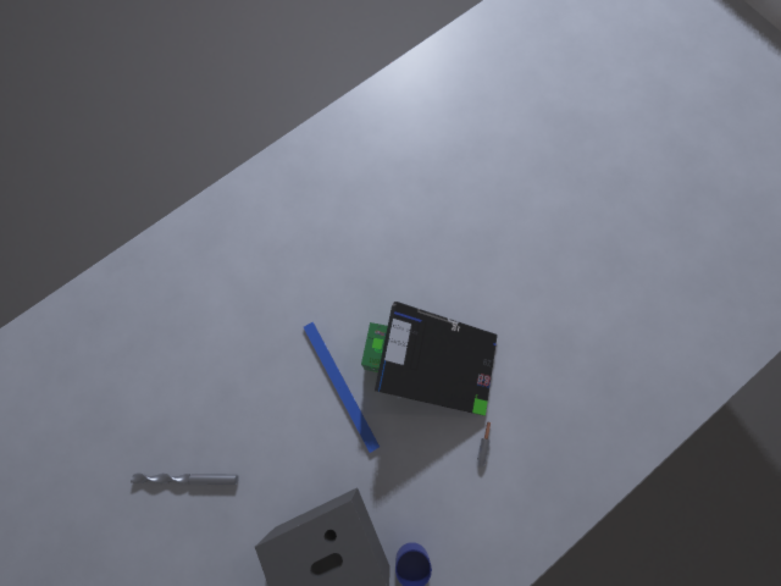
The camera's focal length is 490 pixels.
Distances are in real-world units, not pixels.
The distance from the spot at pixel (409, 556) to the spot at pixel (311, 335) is 9.7 inches.
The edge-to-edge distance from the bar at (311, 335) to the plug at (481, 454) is 4.1 inches.
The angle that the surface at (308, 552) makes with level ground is 0°.
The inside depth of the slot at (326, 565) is 0.5 inches.
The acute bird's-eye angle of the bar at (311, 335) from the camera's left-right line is 60°.
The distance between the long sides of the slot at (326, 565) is 0.5 inches.
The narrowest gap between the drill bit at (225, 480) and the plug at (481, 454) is 9.9 inches.
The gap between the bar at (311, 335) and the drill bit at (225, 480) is 5.1 inches.
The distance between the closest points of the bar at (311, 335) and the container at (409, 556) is 3.8 inches.
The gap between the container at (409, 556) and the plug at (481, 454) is 3.8 inches.
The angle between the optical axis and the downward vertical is 14°.
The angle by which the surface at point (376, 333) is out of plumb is 90°.
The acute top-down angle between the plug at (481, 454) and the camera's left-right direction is 76°.
